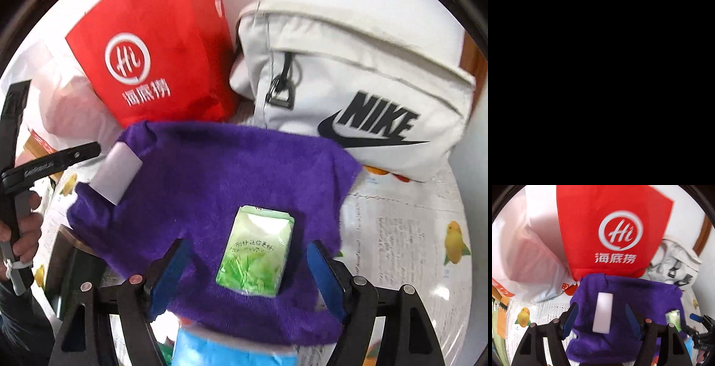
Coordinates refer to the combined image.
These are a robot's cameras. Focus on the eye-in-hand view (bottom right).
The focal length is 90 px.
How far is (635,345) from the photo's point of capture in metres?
0.152

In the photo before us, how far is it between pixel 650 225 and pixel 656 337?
0.597ft

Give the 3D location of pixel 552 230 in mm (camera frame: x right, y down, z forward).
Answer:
(-148, -154, 192)

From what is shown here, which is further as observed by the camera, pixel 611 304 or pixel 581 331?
pixel 611 304

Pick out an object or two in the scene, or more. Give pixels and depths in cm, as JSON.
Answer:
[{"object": "folded purple fleece towel", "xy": [642, 300], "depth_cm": 23.0}, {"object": "pale white rectangular block", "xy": [603, 313], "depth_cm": 15.5}, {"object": "red paper bag", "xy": [603, 226], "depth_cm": 12.8}]

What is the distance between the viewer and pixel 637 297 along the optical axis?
234 mm

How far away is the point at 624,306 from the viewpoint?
8.45 inches

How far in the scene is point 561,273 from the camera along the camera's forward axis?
0.690ft

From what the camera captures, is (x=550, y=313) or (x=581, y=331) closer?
(x=581, y=331)

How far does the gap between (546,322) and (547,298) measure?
0.209 ft

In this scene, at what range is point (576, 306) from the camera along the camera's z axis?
0.349 ft

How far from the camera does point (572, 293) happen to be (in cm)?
22.6

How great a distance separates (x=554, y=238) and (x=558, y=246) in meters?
0.032

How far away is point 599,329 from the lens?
0.461 feet

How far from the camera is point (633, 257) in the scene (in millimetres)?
193

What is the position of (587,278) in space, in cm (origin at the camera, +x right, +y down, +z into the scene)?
(-3.7, -0.8, 21.3)

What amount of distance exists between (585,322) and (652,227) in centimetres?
24.2

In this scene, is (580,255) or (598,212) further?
(580,255)
